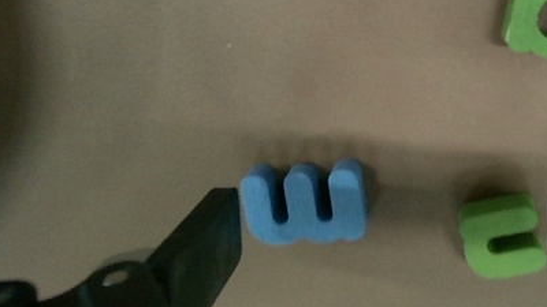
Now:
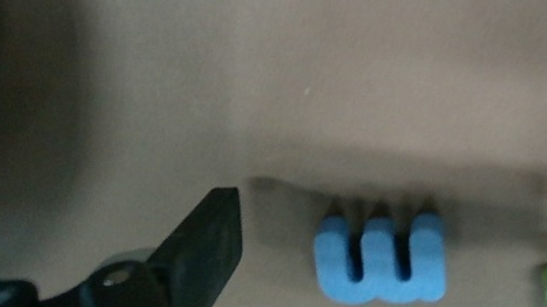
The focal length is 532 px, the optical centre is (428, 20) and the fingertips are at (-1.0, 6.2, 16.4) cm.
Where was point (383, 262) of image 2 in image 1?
[306, 204]
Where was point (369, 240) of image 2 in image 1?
[292, 183]
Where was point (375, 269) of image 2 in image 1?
[298, 210]
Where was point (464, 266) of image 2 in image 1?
[385, 209]
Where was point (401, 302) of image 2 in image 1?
[324, 241]
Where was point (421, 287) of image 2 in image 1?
[343, 226]
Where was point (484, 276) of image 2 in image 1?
[405, 218]
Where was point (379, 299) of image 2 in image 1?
[304, 239]
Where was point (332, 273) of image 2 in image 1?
[259, 215]
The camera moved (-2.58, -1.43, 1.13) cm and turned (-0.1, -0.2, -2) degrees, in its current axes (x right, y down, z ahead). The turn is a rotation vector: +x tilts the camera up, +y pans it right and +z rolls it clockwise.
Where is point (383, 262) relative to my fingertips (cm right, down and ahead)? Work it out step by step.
Same point in image 1: (306, 204)
Lens distortion: small
With the camera's turn undone = (306, 204) rotated by (0.1, 0.2, 2) degrees = (302, 198)
Parallax in x = 302 - 383 = -81 px
Pixels from centre = 302 - 428 = -126 px
Depth = (focal length * move right - pixels from centre * move ahead) / parallax = (532 * (-2.58) - (-126) * 1.13) / (-81) = (-1372.56 - (-142.38)) / (-81) = -1230.18 / (-81) = 15.2 cm
Right of the camera = (x - centre x) * depth / focal length = (383 - 428) * 15.2 / 532 = -1.3 cm
Down from the camera = (y - centre y) * depth / focal length = (262 - 20) * 15.2 / 532 = 6.9 cm
From the fingertips = (right, down, depth) - fingertips = (-1.3, 6.9, 15.2) - (-1.0, 6.2, 16.4) = (-0.3, 0.7, -1.2) cm
If I closed now, would that point be between the fingertips? yes
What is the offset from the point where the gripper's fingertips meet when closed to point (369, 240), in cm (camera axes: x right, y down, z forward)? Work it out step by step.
Same point in image 1: (292, 183)
Lens distortion: small
With the camera's turn undone = (292, 183) rotated by (0.1, 0.2, 2) degrees = (288, 177)
Parallax in x = 288 - 369 = -81 px
Pixels from centre = 288 - 428 = -140 px
Depth = (focal length * move right - pixels from centre * move ahead) / parallax = (532 * (-2.58) - (-140) * 1.13) / (-81) = (-1372.56 - (-158.2)) / (-81) = -1214.36 / (-81) = 15.0 cm
Right of the camera = (x - centre x) * depth / focal length = (369 - 428) * 15.0 / 532 = -1.7 cm
Down from the camera = (y - centre y) * depth / focal length = (240 - 20) * 15.0 / 532 = 6.2 cm
From the fingertips = (right, down, depth) - fingertips = (-1.7, 6.2, 15.0) - (-1.0, 6.2, 16.4) = (-0.7, 0.0, -1.4) cm
If I closed now, would that point be between the fingertips? yes
